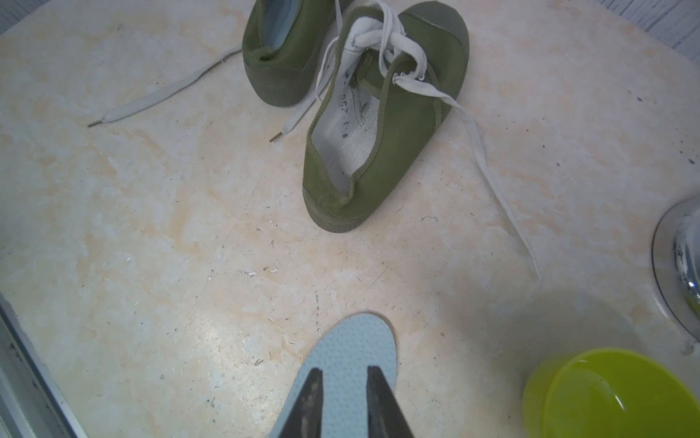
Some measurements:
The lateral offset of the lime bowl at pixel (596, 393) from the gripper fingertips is 0.207 m right.
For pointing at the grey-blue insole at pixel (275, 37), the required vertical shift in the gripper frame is up.
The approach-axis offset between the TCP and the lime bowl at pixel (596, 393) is 0.065 m.
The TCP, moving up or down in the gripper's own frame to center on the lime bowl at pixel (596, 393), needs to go 0.115 m down.
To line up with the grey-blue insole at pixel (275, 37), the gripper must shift left.
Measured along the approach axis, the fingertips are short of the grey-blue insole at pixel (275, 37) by 0.237 m.
